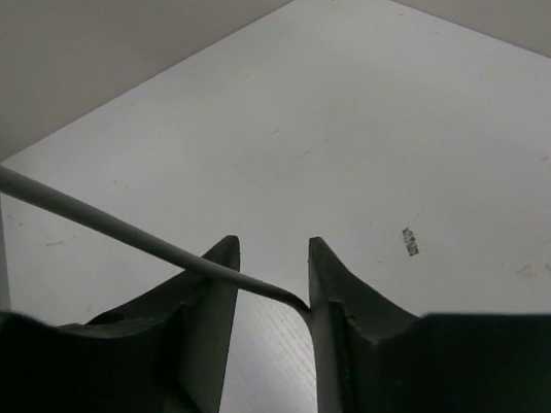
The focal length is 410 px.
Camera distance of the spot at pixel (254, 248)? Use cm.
42.5 centimetres
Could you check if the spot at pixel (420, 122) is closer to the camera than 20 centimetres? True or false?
false
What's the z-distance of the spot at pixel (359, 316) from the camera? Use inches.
3.0 inches
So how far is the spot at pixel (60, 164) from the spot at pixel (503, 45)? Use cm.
65.7 centimetres
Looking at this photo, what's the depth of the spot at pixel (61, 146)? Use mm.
651 millimetres
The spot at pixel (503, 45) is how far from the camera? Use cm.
51.9 centimetres
